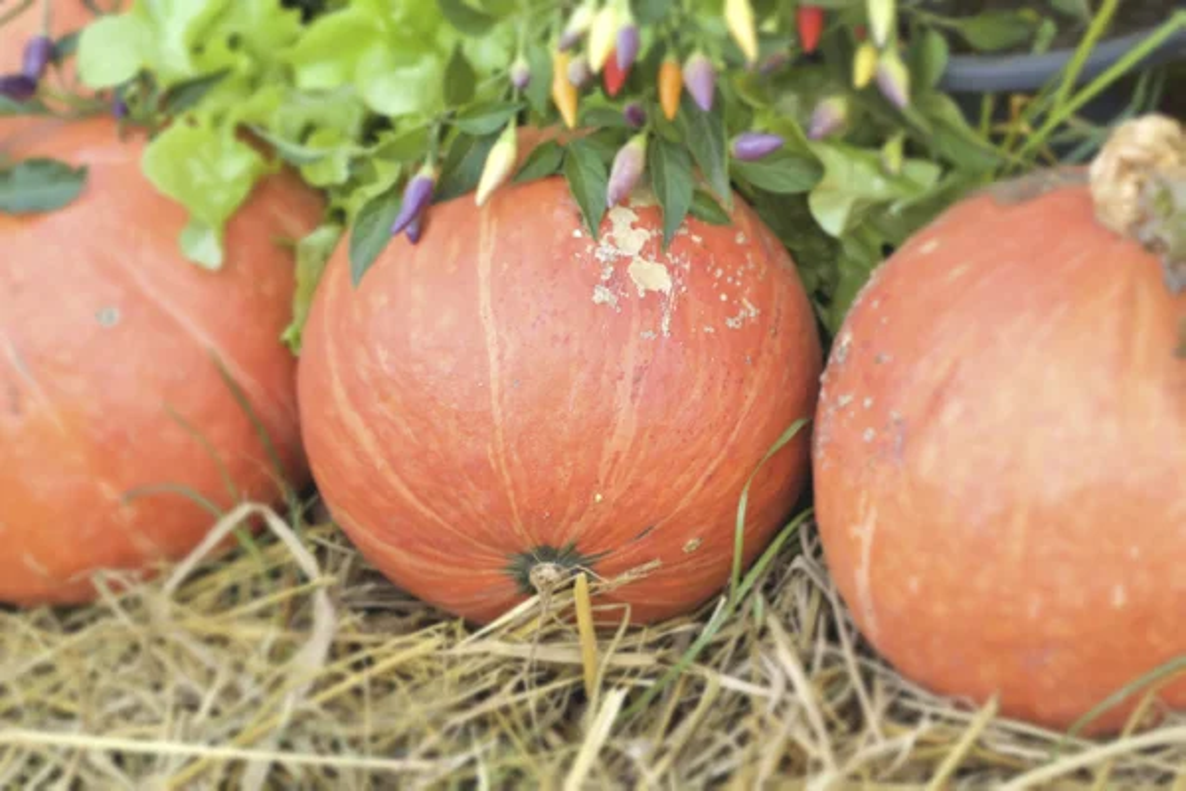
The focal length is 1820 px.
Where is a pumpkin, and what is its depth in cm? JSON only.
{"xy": [560, 402], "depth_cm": 73.4}
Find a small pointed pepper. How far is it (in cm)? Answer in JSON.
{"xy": [499, 163], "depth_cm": 72.8}
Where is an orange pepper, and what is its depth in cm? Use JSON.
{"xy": [564, 87], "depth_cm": 70.2}
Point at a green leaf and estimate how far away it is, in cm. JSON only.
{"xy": [202, 178], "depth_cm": 84.8}
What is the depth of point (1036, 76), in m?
0.789
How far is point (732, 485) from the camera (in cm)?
75.8
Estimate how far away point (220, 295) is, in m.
0.847
